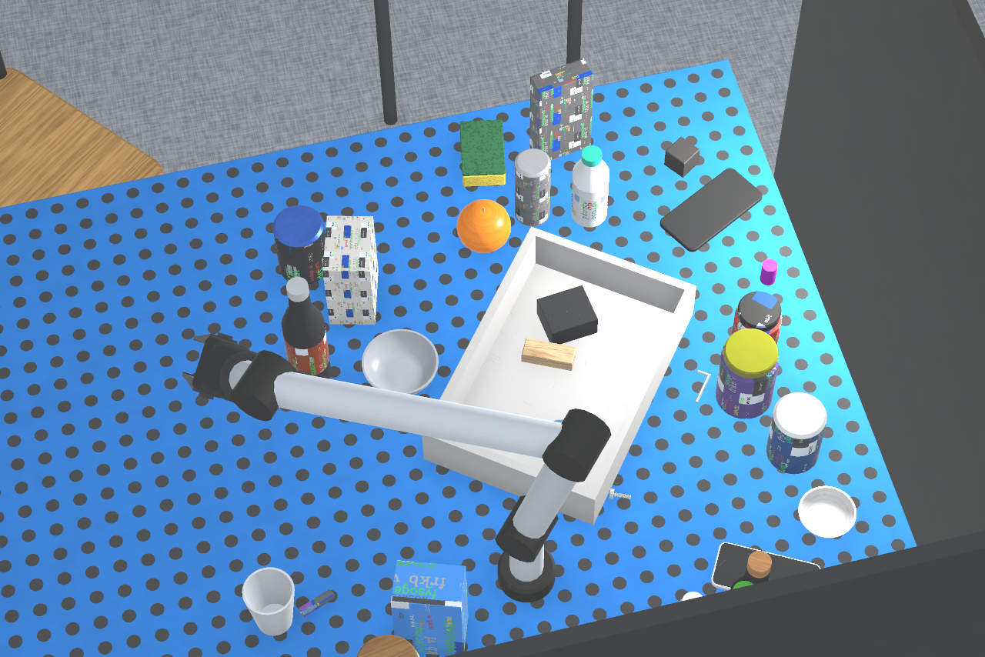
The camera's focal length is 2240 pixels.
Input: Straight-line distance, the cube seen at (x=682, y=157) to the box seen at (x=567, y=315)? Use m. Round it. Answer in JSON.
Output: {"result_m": 0.3}
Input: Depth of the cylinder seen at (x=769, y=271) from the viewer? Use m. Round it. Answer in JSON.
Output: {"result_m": 3.3}
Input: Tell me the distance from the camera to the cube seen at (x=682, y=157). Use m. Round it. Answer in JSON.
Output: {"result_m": 3.4}
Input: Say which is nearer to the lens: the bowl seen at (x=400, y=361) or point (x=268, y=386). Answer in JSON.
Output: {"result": "point (x=268, y=386)"}
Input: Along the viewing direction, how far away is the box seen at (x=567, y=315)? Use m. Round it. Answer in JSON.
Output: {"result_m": 3.2}
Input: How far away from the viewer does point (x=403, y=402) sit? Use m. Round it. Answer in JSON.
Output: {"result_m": 2.7}
